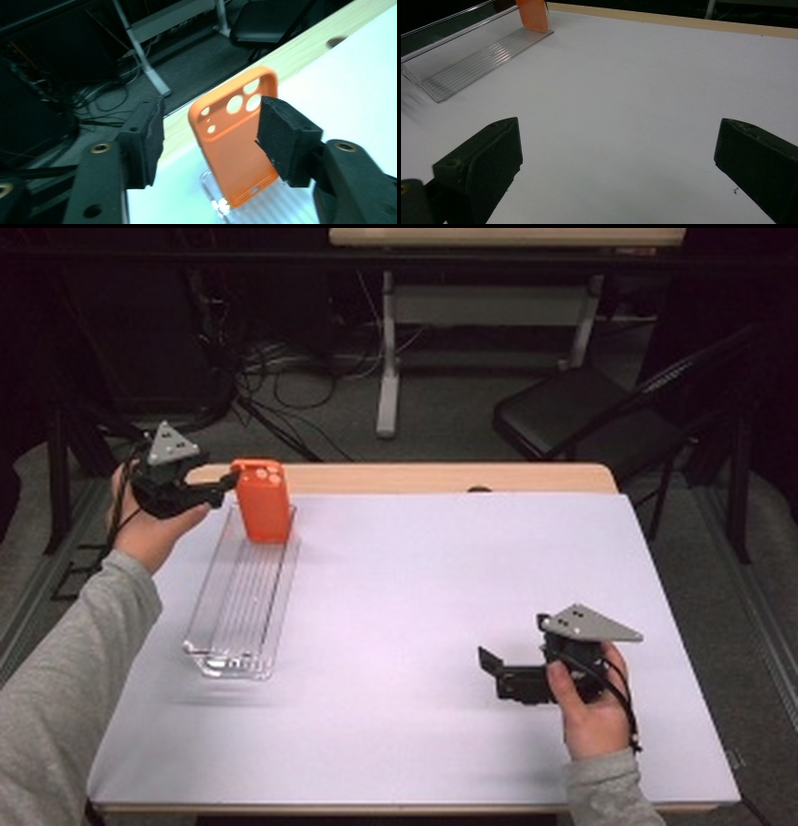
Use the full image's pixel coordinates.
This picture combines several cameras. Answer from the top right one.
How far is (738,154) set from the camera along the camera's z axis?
0.259 ft

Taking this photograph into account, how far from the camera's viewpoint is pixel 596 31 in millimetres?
401

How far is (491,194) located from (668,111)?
20.5 centimetres

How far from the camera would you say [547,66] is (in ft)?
1.092

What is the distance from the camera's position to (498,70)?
34.4 centimetres

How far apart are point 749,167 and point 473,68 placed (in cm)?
40.8

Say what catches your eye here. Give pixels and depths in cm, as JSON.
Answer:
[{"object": "rack", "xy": [471, 56], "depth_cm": 39.0}, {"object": "case", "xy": [532, 14], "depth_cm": 41.5}]

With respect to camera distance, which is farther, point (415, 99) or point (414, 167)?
point (415, 99)

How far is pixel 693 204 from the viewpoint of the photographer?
0.162 metres

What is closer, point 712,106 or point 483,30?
point 712,106

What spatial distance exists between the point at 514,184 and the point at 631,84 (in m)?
0.183

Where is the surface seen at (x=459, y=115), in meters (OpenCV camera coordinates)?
(-0.189, 0.005, 0.274)

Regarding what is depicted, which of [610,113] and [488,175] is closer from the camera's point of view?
[488,175]

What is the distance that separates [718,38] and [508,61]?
1.173 feet

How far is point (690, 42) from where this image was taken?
330mm

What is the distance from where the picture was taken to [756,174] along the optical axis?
0.238 feet

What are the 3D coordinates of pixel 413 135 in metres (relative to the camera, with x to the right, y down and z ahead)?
(-0.236, 0.031, 0.257)

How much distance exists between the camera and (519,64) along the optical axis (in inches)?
13.79
